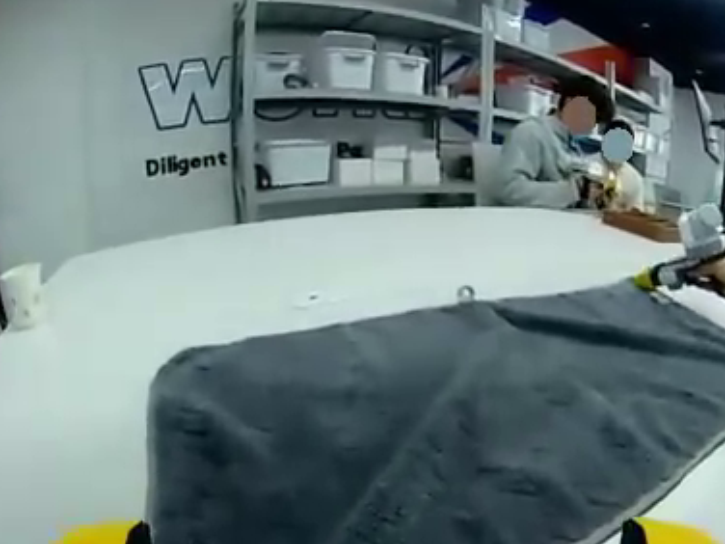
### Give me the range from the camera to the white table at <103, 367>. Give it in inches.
Around 13.8in

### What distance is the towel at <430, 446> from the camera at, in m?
Around 0.241m

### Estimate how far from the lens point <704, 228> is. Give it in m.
Around 0.435m

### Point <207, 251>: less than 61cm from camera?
No

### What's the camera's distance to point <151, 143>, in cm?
Around 223.8cm

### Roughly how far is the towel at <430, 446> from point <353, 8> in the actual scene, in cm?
Around 239.8cm

